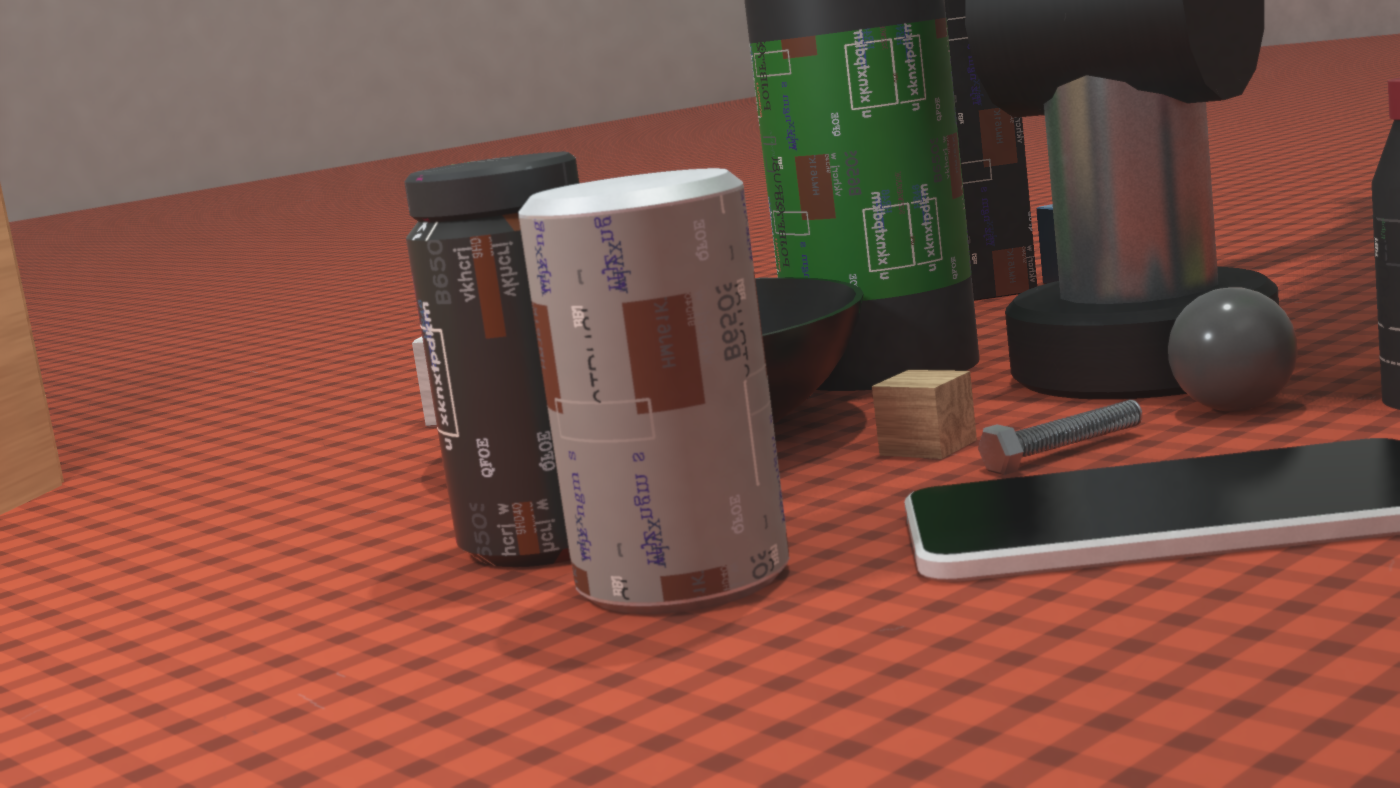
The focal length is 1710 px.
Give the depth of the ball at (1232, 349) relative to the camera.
The ball at (1232, 349) sits about 612 mm away.
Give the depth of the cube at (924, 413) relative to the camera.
The cube at (924, 413) sits about 624 mm away.
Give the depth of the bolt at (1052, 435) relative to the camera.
The bolt at (1052, 435) sits about 601 mm away.
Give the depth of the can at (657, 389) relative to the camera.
The can at (657, 389) sits about 477 mm away.
